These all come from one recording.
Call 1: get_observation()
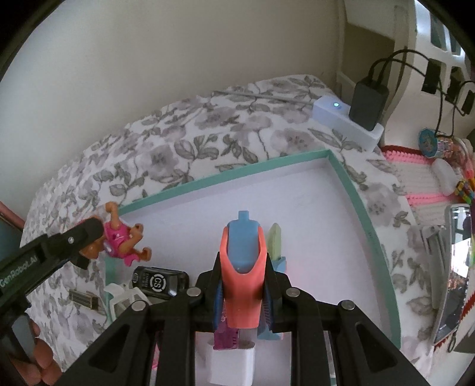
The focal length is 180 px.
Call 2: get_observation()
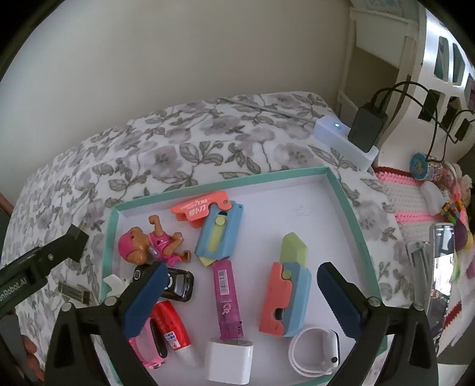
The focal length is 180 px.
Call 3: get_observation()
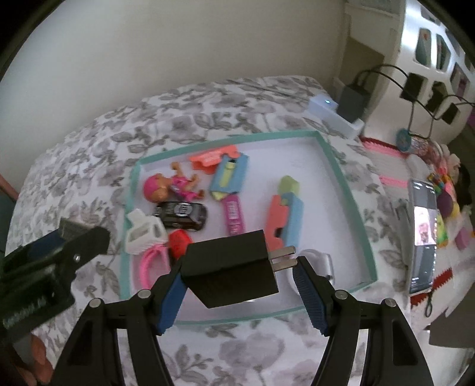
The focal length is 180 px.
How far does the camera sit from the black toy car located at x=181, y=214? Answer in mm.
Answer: 202 mm
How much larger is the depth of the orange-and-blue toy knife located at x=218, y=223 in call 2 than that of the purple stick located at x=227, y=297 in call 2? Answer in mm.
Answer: 41 mm
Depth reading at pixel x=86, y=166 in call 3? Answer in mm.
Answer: 309 mm
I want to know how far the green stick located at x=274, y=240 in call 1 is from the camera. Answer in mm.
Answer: 148 mm
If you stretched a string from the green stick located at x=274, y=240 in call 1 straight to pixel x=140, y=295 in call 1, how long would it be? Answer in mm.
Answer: 146 mm
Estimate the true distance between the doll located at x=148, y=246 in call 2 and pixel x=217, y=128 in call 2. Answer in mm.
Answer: 236 mm
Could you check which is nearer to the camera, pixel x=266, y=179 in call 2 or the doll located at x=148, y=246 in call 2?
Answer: the doll located at x=148, y=246 in call 2
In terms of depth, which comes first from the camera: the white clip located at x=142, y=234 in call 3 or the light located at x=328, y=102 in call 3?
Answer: the white clip
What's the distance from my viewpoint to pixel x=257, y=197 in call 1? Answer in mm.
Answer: 207 mm
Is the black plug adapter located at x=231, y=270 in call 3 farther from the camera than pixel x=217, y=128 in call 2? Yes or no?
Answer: no
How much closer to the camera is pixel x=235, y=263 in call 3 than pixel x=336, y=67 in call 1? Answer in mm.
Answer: 238 mm
